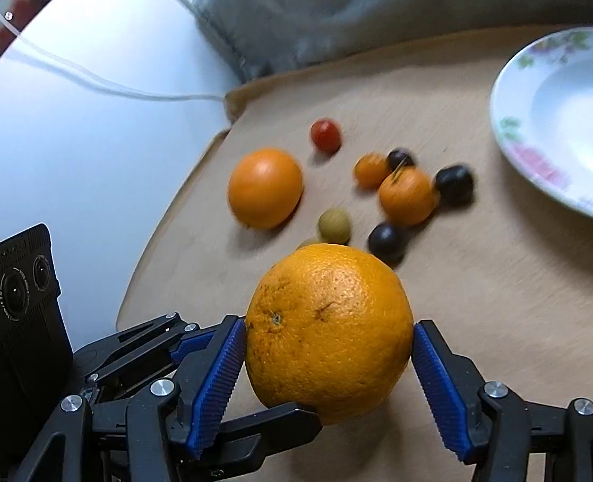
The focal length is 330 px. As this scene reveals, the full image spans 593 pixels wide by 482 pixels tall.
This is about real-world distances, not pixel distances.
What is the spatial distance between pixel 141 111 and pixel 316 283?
43.9 cm

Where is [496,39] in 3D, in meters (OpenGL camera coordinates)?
(0.173, 0.182, -0.209)

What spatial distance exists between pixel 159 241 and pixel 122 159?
0.132 meters

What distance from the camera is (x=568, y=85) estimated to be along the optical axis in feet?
0.490

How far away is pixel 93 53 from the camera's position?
0.343m

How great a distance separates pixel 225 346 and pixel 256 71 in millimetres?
467

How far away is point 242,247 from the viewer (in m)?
0.310

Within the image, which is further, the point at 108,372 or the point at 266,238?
the point at 266,238

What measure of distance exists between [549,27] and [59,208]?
589 mm

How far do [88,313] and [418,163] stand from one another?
0.473 m

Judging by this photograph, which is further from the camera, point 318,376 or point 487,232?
point 487,232

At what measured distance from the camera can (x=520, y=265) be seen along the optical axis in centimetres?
14.1

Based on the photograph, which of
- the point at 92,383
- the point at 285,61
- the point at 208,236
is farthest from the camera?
the point at 285,61

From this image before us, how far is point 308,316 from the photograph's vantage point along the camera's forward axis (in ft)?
0.330

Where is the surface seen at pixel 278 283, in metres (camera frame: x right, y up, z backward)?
(-0.006, -0.015, -0.114)

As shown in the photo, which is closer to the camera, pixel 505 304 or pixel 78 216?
pixel 505 304

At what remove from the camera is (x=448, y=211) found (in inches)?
7.38

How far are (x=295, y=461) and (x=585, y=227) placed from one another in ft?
0.693

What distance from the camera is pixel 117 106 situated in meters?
0.390

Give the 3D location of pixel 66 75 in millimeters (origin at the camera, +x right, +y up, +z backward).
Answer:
(-326, 226, -328)

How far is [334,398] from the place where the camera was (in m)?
0.096

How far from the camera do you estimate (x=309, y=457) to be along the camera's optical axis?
0.526 feet

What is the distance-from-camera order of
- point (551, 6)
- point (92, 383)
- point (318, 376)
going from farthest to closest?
point (551, 6) > point (92, 383) > point (318, 376)
